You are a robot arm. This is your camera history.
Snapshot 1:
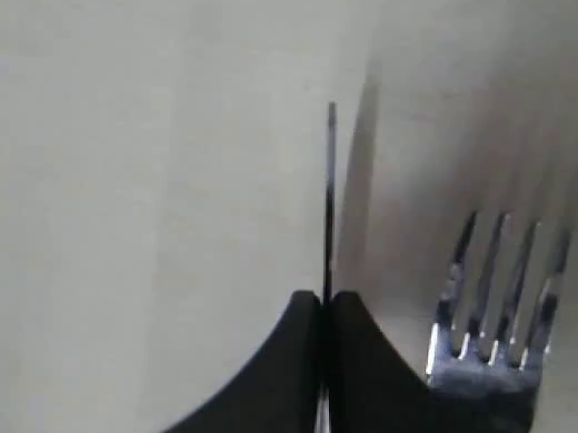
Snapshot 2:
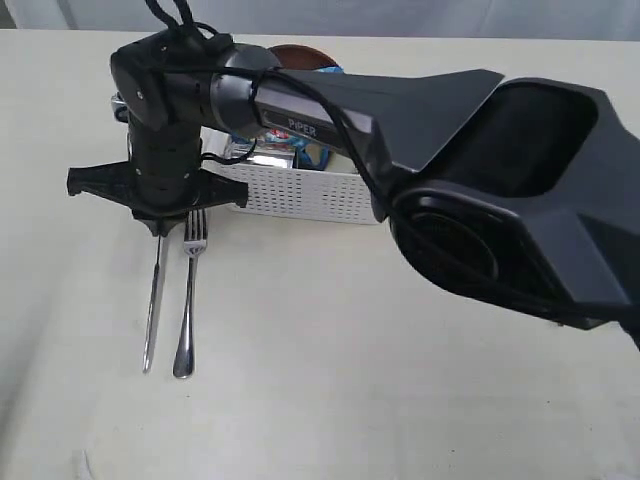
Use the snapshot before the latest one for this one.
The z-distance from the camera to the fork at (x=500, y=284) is 12 centimetres.
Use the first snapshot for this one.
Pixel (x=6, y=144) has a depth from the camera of 16 centimetres.
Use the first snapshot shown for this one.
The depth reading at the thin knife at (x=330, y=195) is 13 centimetres.
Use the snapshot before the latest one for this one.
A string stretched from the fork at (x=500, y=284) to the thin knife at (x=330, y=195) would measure 4 centimetres.
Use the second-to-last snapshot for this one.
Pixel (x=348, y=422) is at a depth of 7 centimetres.
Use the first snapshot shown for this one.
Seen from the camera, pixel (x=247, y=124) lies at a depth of 14 centimetres.
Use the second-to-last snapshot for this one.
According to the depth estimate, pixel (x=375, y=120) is 13 centimetres from the camera.
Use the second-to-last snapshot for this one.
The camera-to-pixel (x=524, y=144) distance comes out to 12 centimetres.
